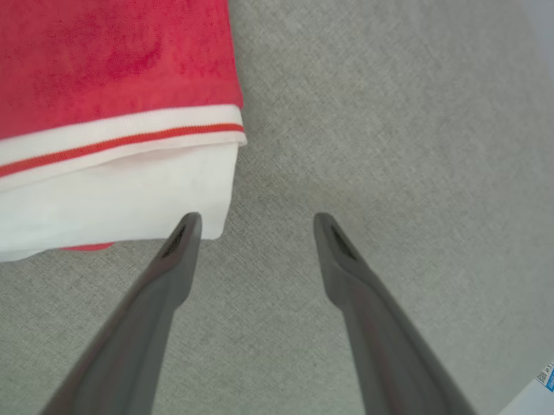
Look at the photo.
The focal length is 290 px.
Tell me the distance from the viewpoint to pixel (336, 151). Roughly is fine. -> Around 16 cm.
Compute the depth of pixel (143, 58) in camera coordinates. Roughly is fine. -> It's 11 cm away.
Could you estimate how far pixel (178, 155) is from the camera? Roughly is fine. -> It's 11 cm away.
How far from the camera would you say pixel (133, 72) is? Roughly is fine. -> Close to 11 cm.
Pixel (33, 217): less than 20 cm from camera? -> yes
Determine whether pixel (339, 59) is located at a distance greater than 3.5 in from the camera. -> yes
